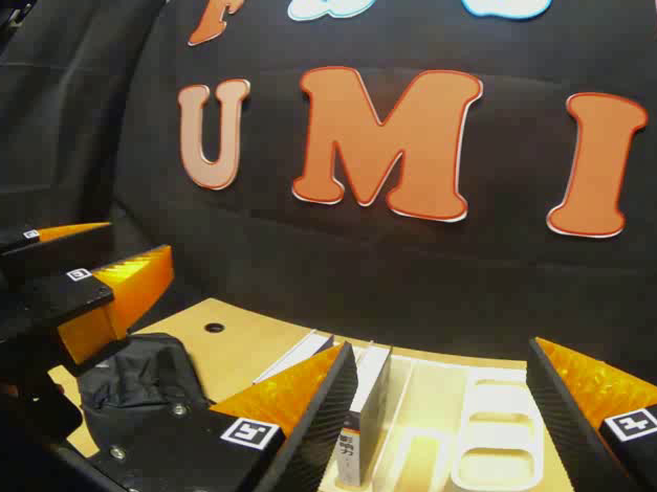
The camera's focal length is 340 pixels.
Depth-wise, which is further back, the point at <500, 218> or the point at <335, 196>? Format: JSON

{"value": "point at <335, 196>"}

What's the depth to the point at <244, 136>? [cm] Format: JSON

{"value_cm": 74.1}

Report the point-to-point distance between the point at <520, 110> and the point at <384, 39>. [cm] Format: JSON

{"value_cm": 30.0}

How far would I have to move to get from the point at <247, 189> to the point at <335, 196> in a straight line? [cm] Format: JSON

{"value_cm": 24.8}

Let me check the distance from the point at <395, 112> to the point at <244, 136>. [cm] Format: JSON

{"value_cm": 37.4}

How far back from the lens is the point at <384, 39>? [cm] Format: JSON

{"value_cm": 51.4}

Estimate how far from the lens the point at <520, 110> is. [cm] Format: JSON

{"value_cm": 44.5}

